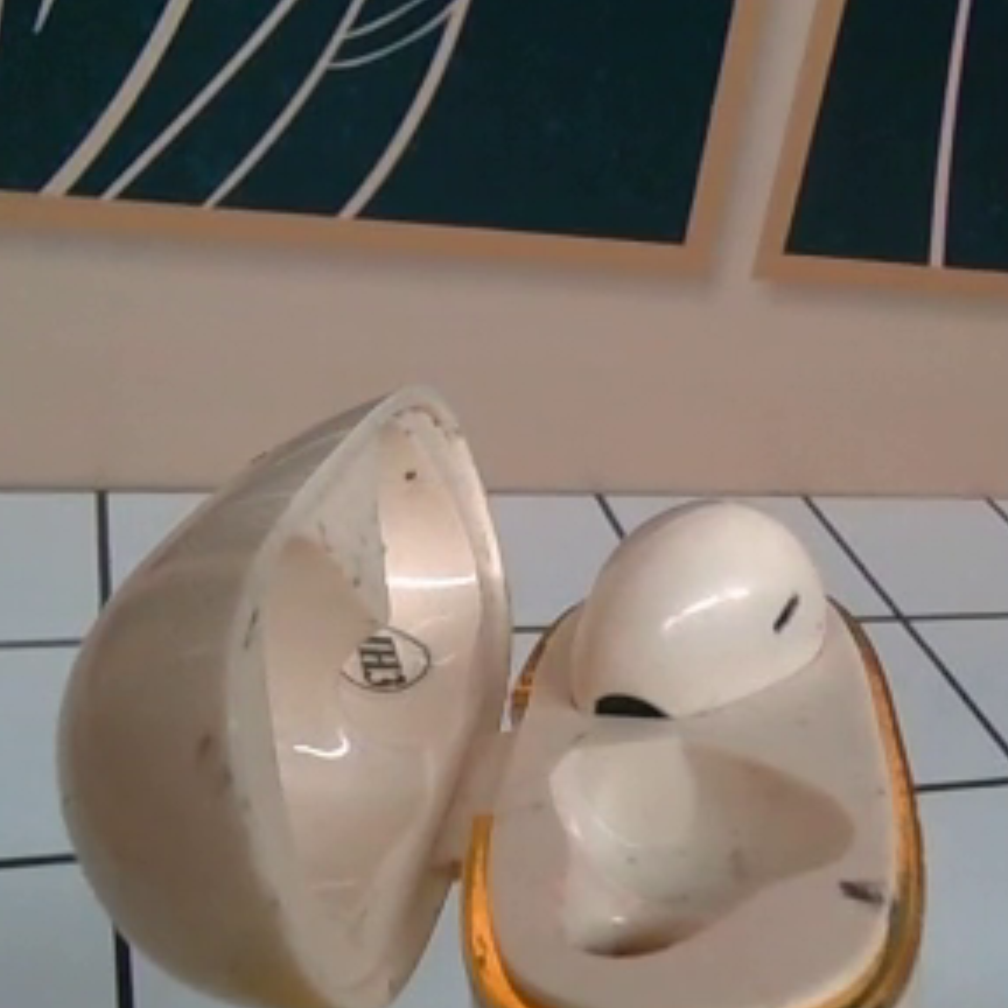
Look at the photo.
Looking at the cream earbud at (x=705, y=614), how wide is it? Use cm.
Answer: 1.5 centimeters
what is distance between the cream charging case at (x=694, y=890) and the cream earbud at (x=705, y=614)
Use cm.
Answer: 1.7 centimeters
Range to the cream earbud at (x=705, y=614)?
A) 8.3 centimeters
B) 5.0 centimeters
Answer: A
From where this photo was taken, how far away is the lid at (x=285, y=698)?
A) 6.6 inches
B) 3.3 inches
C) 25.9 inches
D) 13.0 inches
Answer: B
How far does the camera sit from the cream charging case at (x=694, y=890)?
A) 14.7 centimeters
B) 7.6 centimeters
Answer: B
